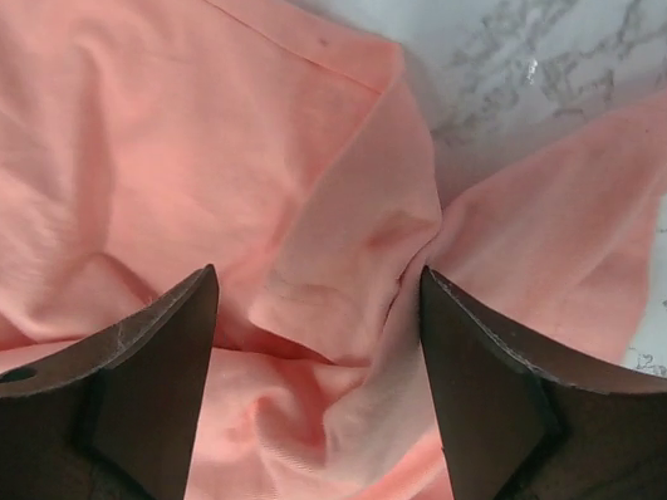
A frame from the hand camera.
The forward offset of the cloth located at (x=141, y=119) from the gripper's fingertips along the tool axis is 2.3in.
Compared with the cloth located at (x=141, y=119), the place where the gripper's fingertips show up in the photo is lower.
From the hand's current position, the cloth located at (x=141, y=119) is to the left.
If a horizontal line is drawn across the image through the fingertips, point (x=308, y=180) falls above it.
